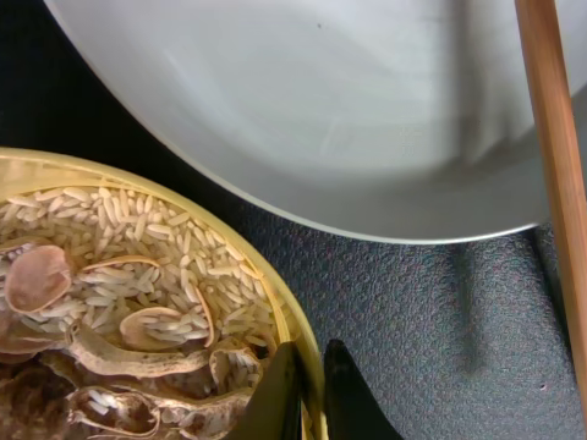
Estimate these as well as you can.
Prompt: More than 50 millimetres between the camera and pixel 187,38? (yes/no)
Response: yes

Prompt: More than 51 millimetres between the camera and pixel 158,50? (yes/no)
Response: yes

Prompt: More than 140 millimetres between the camera and pixel 236,36? (yes/no)
Response: no

Prompt: More than 60 millimetres between the camera and pixel 393,304? (yes/no)
Response: yes

Prompt: More than 55 millimetres between the camera and pixel 335,359? (yes/no)
Response: yes

